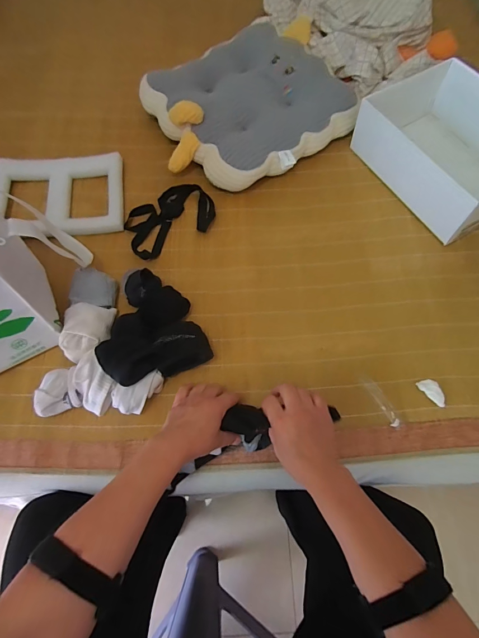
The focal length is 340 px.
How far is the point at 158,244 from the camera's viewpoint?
0.711m

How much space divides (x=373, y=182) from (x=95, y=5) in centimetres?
101.4

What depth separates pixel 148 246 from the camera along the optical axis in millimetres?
704

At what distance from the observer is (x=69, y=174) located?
29.43 inches

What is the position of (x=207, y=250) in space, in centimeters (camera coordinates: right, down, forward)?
(-6.7, -14.5, 70.7)

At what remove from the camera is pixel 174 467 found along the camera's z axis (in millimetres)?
396

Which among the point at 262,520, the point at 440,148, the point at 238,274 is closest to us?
the point at 238,274

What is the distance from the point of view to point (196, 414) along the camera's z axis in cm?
45.5

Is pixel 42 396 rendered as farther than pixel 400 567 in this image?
Yes

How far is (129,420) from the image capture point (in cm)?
56.8

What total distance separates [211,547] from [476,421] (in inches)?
29.19

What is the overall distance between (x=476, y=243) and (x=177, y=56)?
931mm

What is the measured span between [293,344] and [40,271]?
1.494ft

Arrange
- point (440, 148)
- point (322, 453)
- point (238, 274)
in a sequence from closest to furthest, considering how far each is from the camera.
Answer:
point (322, 453) → point (238, 274) → point (440, 148)

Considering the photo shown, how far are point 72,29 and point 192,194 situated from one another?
2.411 feet

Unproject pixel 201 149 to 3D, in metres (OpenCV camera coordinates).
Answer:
(-0.083, -0.372, 0.739)

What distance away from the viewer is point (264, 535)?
36.61 inches

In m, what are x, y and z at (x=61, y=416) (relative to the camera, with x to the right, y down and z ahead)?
(-0.303, 0.166, 0.574)

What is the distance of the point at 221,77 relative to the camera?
81.0 centimetres

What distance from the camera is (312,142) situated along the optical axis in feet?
2.507

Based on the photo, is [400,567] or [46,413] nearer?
[400,567]

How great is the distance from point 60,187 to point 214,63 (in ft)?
1.574

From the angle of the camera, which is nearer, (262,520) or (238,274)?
(238,274)
